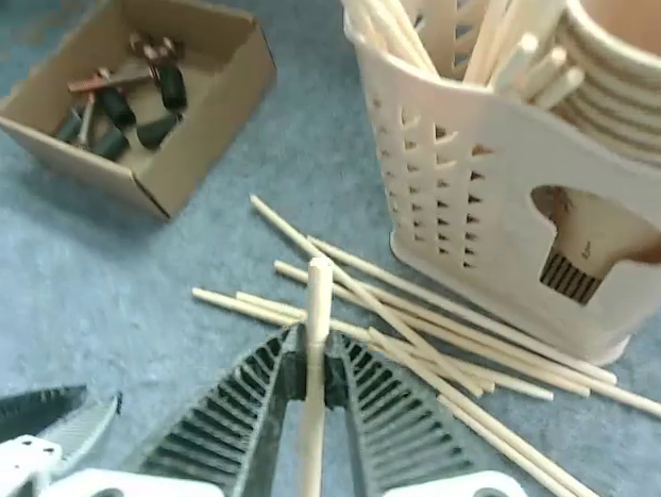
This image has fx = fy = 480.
Tell me the distance between the camera and the spot at pixel (221, 283).
A) 88.6 inches
B) 46.1 inches
C) 12.5 inches
D) 24.0 inches
C
Depth to the basket seen at (472, 197), please.
A) 73.3 inches
B) 16.8 inches
C) 8.0 inches
D) 35.1 inches
C
So which is further, the spot at pixel (183, 185) or the spot at pixel (416, 436)?
A) the spot at pixel (416, 436)
B) the spot at pixel (183, 185)
B
If you measured straight from the spot at pixel (413, 118) to the basket seen at (472, 197) with a ruler, what would you get?
A) 3.3 inches
B) 1.8 inches
C) 6.0 inches
D) 10.9 inches
B
What is the depth value of the spot at pixel (138, 114)?
A) 7.7 inches
B) 16.0 inches
B
When you look at this photo, can you tell me which of the two, the spot at pixel (86, 284) or the spot at pixel (324, 11), is positioned farther away from the camera that took it?
A) the spot at pixel (86, 284)
B) the spot at pixel (324, 11)
B
